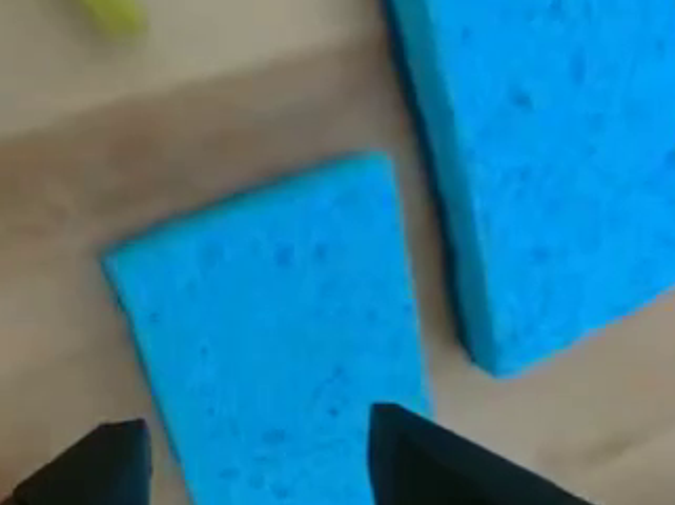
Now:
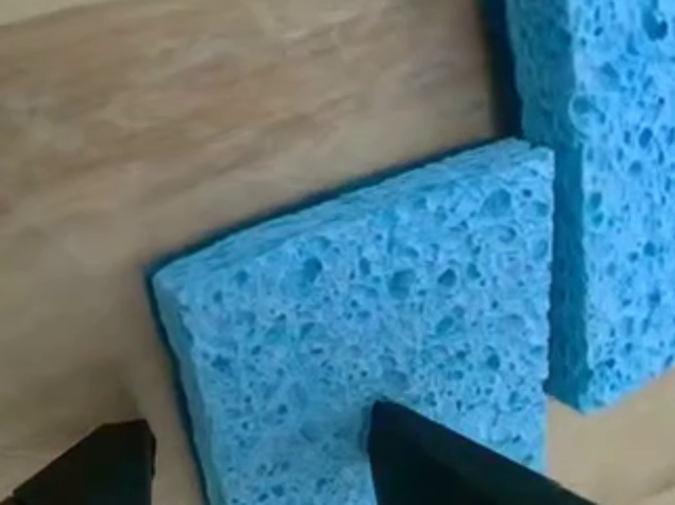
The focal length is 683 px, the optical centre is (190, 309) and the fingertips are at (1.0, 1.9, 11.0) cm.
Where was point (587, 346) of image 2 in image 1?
[487, 322]
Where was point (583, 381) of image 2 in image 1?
[494, 353]
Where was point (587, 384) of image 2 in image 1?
[498, 355]
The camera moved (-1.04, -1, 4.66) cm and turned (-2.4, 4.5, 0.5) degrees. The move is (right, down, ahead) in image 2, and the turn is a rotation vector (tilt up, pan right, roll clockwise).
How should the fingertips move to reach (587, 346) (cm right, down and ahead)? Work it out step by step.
Same point in image 1: (487, 322)
Lens distortion: small
With the camera's turn undone = (487, 322) rotated by (2.4, -4.5, -0.5) degrees = (425, 291)
Parallax in x = 425 - 587 = -162 px
Pixels from centre = 425 - 190 = 235 px
Depth = (focal length * move right - pixels from centre * move ahead) / parallax = (683 * (-1.04) - 235 * 4.66) / (-162) = (-710.32 - 1095.1) / (-162) = -1805.42 / (-162) = 11.1 cm
Right of the camera = (x - centre x) * depth / focal length = (587 - 190) * 11.1 / 683 = 6.5 cm
Down from the camera = (y - centre y) * depth / focal length = (346 - 309) * 11.1 / 683 = 0.6 cm
From the fingertips = (right, down, depth) - fingertips = (6.5, 0.6, 11.1) - (1.0, 1.9, 11.0) = (5.5, -1.3, 0.1) cm
Between the fingers? no
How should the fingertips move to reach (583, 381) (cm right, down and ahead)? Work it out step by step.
Same point in image 1: (494, 353)
Lens distortion: small
With the camera's turn undone = (494, 353) rotated by (2.4, -4.5, -0.5) degrees = (432, 321)
Parallax in x = 432 - 583 = -151 px
Pixels from centre = 432 - 190 = 242 px
Depth = (focal length * move right - pixels from centre * move ahead) / parallax = (683 * (-1.04) - 242 * 4.66) / (-151) = (-710.32 - 1127.72) / (-151) = -1838.04 / (-151) = 12.2 cm
Right of the camera = (x - centre x) * depth / focal length = (583 - 190) * 12.2 / 683 = 7.0 cm
Down from the camera = (y - centre y) * depth / focal length = (381 - 309) * 12.2 / 683 = 1.3 cm
From the fingertips = (right, down, depth) - fingertips = (7.0, 1.3, 12.2) - (1.0, 1.9, 11.0) = (6.0, -0.6, 1.2) cm
Between the fingers? no
